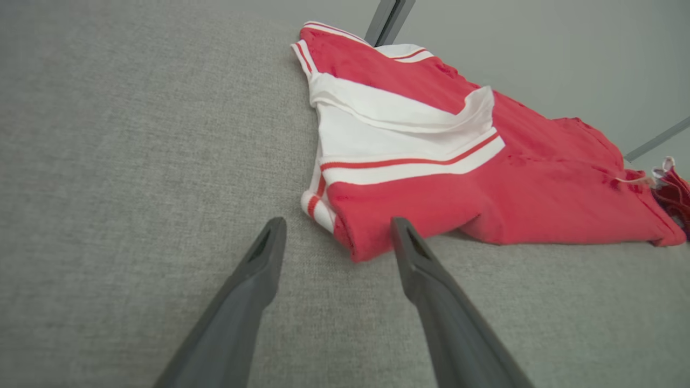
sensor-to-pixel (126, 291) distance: 8.7 cm.
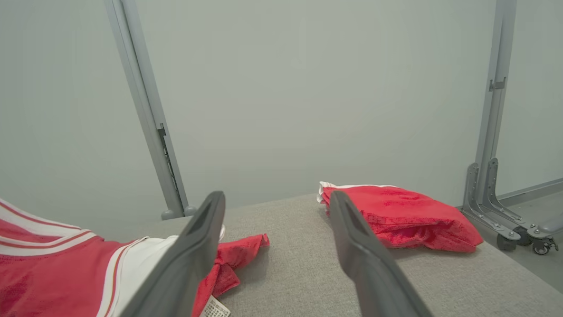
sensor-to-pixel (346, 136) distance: 80.5 cm.
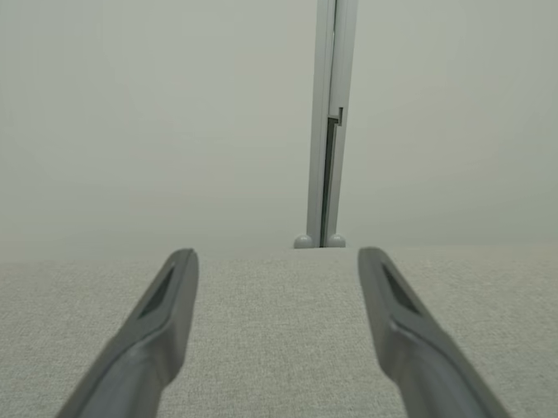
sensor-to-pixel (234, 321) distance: 34.4 cm.
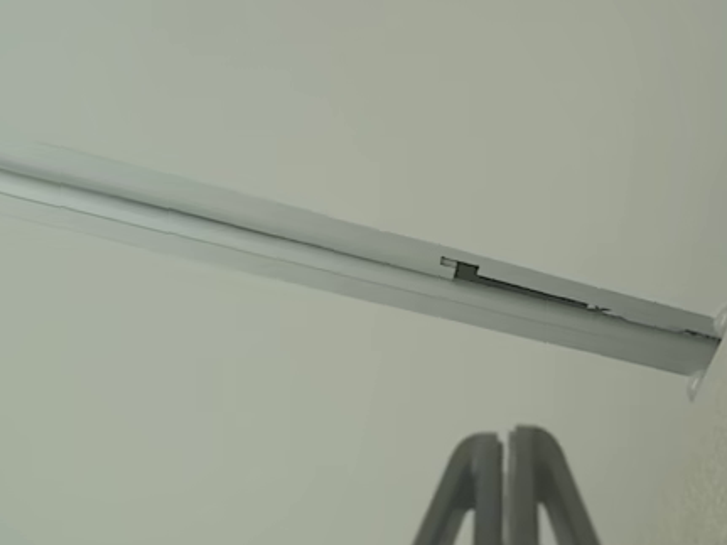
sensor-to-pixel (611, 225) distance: 72.3 cm.
